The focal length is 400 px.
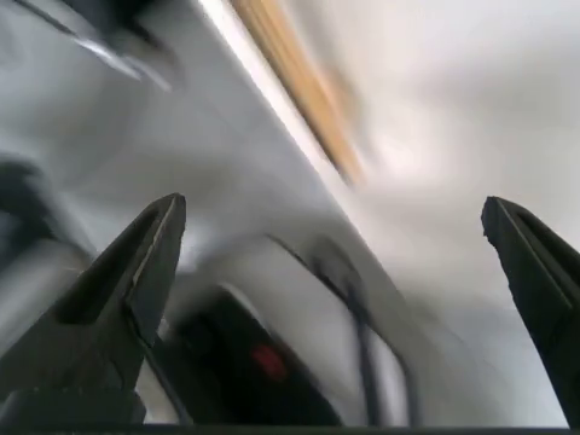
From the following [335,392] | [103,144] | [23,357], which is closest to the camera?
[23,357]

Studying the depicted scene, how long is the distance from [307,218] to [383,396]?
15.01 inches

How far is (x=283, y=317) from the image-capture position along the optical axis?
0.610 m

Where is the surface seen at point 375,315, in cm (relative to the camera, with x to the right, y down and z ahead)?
(15.7, 18.1, 72.1)

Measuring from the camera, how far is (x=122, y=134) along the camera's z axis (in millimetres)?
776

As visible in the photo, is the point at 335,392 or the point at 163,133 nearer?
the point at 335,392

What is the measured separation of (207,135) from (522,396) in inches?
30.15

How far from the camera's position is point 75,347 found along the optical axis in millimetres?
72

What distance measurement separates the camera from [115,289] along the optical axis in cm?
8.4

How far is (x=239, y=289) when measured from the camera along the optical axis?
2.073 feet

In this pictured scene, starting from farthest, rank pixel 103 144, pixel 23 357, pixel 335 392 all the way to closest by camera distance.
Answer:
pixel 103 144, pixel 335 392, pixel 23 357

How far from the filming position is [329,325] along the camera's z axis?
23.85 inches

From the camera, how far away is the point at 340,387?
55.9cm

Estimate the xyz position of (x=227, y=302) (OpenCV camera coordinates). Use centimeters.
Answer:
(-9.7, 13.4, 62.9)

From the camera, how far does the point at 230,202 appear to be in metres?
0.913

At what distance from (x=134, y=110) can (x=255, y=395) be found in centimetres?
54.5

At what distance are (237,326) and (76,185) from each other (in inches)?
17.56

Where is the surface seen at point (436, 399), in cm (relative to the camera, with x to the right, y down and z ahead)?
(24.1, 29.8, 63.6)

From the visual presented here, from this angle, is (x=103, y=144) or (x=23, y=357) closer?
(x=23, y=357)

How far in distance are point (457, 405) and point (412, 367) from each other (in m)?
0.087

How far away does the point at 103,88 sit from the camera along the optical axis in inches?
27.87

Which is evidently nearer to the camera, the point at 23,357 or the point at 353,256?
the point at 23,357
